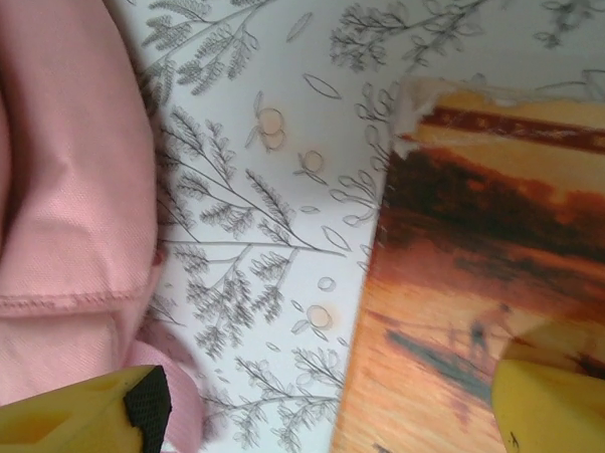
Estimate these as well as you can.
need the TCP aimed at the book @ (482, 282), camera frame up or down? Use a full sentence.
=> In the wrist camera frame, the gripper points at the book @ (482, 282) by going up.
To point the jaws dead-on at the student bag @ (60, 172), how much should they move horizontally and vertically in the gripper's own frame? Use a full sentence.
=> The sideways and vertical offset from the gripper's axis to the student bag @ (60, 172) is 9.0 cm to the left and 3.4 cm up.
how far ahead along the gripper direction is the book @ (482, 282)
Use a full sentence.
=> The approach depth from the fingertips to the book @ (482, 282) is about 0.7 cm.
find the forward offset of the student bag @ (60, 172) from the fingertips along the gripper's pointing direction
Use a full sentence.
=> Depth-wise, along the approach, the student bag @ (60, 172) lies in front of the fingers by 5.9 cm.
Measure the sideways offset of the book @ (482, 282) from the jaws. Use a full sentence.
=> Centering the tool tip on the book @ (482, 282) calls for a sideways translation of 3.5 cm to the right.
